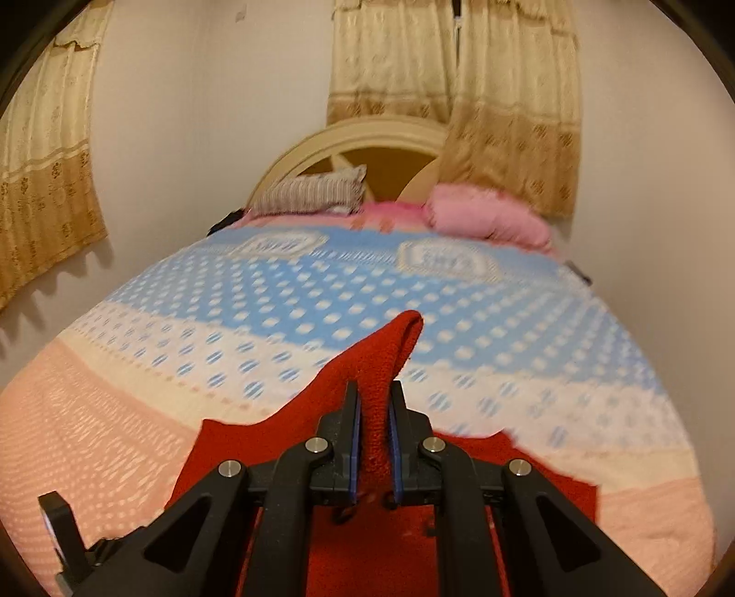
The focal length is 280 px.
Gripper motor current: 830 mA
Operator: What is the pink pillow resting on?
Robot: The pink pillow is on the bed, near the headboard.
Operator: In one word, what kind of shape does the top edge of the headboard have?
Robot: Curved
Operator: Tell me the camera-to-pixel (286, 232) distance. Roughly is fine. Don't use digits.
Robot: one hundred eight centimetres
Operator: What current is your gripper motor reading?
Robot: It reads 830 mA.
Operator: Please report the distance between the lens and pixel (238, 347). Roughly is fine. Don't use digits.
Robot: forty-six centimetres
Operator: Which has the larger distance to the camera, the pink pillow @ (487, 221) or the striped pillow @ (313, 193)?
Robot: the striped pillow
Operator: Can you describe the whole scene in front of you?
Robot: I'm looking at a bed in a room with pale walls and patterned beige and gold curtains. The bed has a blue, white and peach cover, with pillows near the headboard. Close to me, my black gripper is holding up part of a red cloth.
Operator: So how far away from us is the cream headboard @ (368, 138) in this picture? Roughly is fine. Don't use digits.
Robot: one hundred thirty-seven centimetres
